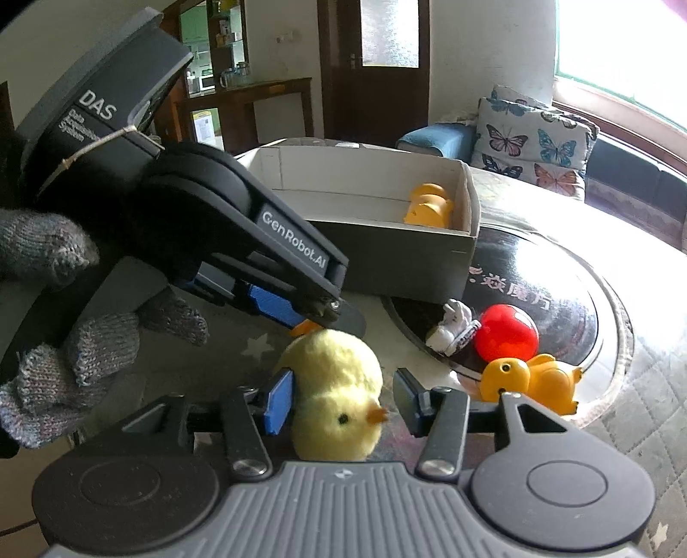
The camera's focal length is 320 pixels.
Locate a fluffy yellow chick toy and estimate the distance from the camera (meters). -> (339,395), 0.12 m
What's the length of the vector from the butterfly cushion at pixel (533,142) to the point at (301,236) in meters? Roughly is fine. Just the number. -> 1.60
